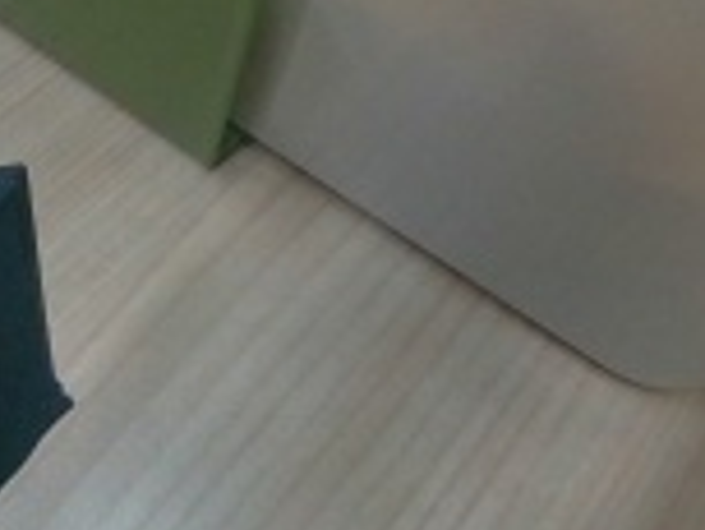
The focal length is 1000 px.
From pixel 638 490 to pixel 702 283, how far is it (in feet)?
0.153

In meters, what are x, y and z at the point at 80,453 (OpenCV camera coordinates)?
(-0.045, 0.031, 0.175)

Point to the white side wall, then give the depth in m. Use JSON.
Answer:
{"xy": [619, 57], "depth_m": 0.105}

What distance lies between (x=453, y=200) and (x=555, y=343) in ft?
0.114

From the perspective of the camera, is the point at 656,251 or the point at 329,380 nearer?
the point at 656,251

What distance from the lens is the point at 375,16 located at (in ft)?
0.436

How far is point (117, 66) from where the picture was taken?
0.632 ft

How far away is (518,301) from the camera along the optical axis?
173 millimetres

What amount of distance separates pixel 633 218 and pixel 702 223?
11mm

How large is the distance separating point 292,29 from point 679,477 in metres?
0.094

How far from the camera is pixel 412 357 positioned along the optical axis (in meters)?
0.177

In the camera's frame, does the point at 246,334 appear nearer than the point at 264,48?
No

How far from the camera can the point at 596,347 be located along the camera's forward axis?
0.165 metres

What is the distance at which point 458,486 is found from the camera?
165 mm

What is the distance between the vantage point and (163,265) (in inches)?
7.55

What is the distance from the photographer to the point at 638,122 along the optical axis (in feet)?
0.366

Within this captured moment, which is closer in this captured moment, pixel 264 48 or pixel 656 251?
pixel 656 251

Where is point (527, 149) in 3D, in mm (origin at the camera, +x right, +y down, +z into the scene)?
(24, -16, 133)
